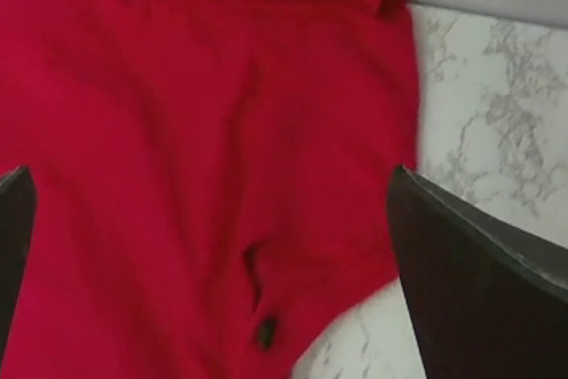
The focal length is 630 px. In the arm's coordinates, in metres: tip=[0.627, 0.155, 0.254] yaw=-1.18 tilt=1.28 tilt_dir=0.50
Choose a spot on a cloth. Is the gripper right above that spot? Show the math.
Cloth: pixel (207, 118)
Spot straight below the gripper: (346, 286)
Gap right in the picture ≈ -0.082 m
Gap up in the picture ≈ 0.110 m
Picture right, in the arm's axes = (cos(yaw), sin(yaw)) = (cos(-1.18), sin(-1.18)) = (0.381, -0.925)
Picture up, in the arm's axes = (-sin(yaw), cos(yaw)) = (0.925, 0.381)
Move = gap right · picture right + gap up · picture up = -0.082 · (0.381, -0.925) + 0.110 · (0.925, 0.381) = (0.071, 0.118) m
Goal = tip + move = (0.627, 0.155) + (0.071, 0.118) = (0.698, 0.273) m
Distance to move = √(0.071² + 0.118²) = 0.138 m
Lined up (within 0.02 m)? 0.138 ≥ 0.02, so no
